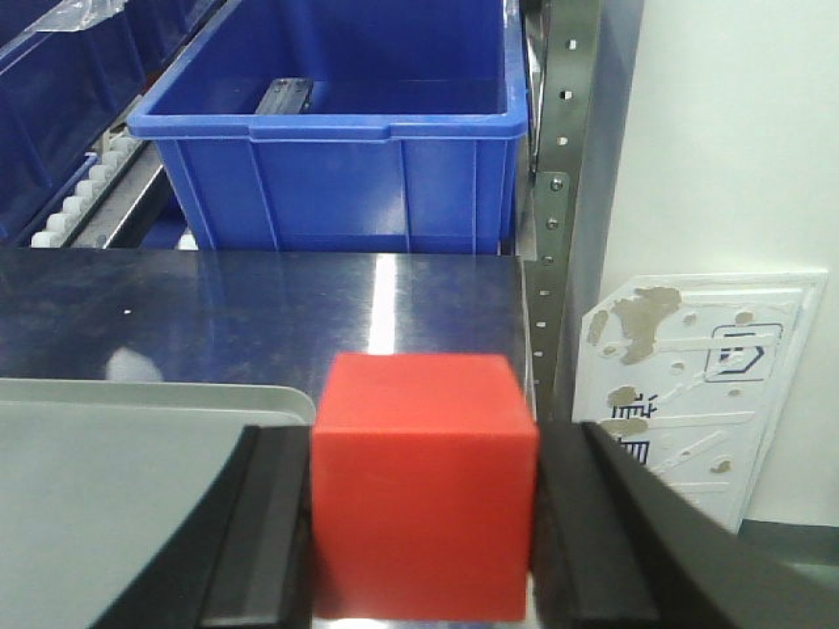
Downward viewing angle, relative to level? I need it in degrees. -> About 37°
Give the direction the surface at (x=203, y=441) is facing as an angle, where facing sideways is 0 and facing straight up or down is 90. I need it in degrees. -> About 89°
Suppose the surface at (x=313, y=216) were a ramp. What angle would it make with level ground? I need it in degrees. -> About 82°
